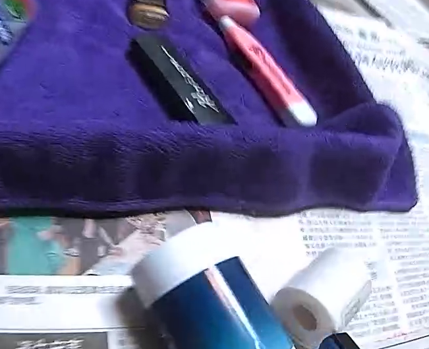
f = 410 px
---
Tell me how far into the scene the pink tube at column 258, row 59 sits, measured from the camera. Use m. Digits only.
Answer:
0.220
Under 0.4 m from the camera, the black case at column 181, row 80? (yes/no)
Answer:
Yes.
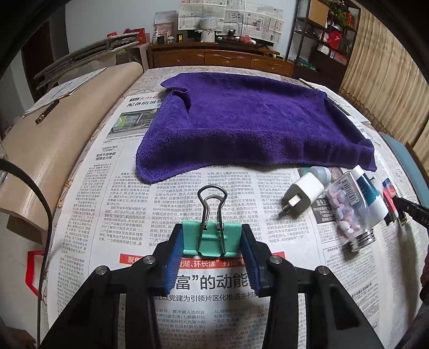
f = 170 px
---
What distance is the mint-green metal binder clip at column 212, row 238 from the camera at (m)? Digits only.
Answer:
0.109
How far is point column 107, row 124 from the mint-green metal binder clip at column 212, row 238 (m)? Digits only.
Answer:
0.239
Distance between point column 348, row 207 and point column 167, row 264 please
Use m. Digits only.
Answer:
0.173
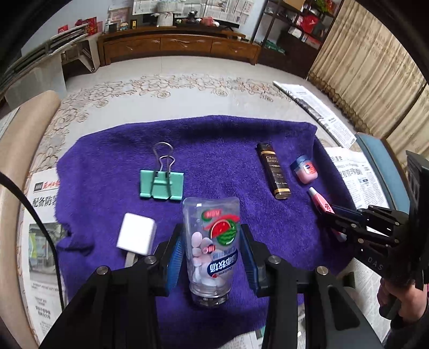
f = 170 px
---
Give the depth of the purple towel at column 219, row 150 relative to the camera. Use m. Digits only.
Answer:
0.199
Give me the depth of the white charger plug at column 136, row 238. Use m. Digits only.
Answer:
0.109
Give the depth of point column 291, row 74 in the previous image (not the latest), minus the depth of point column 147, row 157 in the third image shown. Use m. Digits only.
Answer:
1.466
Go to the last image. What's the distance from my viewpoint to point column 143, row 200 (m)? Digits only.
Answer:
0.150
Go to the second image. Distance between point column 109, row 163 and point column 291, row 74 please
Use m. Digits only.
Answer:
2.395
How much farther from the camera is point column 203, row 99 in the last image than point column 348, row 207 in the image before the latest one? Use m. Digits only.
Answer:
0.135
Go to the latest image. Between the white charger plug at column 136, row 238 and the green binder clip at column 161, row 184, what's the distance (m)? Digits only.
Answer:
0.057
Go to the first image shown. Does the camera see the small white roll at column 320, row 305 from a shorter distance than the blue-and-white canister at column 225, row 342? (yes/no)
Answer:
No.
